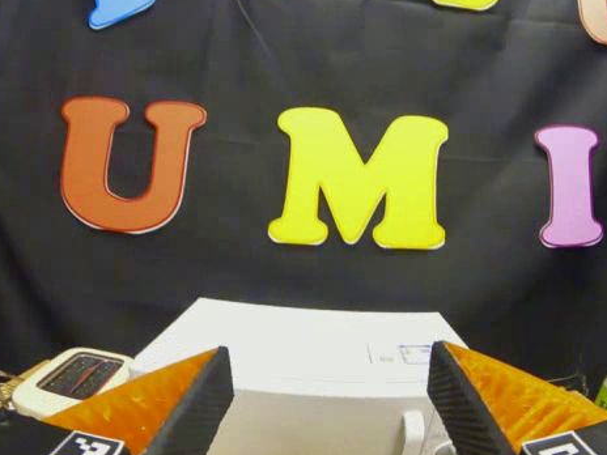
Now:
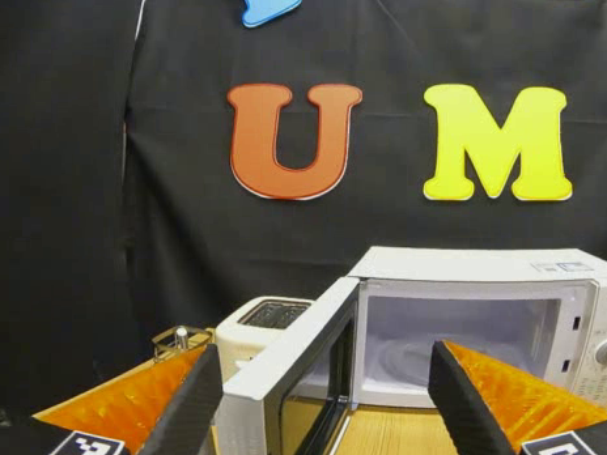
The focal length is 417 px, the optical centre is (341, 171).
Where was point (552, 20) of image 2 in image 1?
[444, 37]
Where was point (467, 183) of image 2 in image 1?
[320, 226]
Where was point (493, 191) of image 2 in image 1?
[351, 236]
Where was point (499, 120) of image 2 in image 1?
[364, 153]
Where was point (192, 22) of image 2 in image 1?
[39, 22]
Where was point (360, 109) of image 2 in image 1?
[203, 132]
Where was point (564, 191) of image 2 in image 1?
[435, 239]
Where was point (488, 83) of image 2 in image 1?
[356, 108]
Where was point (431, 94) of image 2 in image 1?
[286, 119]
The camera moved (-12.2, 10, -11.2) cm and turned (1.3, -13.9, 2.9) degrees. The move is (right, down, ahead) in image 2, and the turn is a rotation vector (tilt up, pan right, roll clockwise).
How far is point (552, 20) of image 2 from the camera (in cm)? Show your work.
Match in image 1: (444, 37)
Lens distortion: too large to triangulate
Depth: about 86.5 cm
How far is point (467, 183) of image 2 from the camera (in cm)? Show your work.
Match in image 1: (320, 226)
Lens distortion: too large to triangulate
Depth: about 86.3 cm
